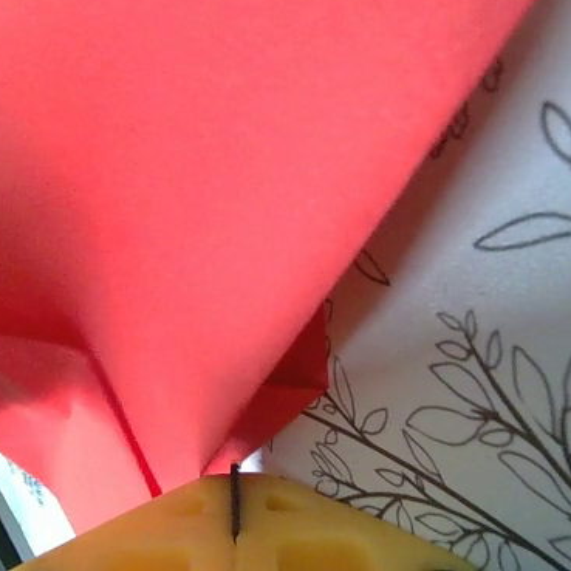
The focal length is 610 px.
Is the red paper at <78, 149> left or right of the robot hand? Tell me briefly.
Left!
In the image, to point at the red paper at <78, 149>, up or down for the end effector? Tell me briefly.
Shift up, then it points at the red paper at <78, 149>.
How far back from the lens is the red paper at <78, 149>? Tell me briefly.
Its depth is about 2.9 inches.
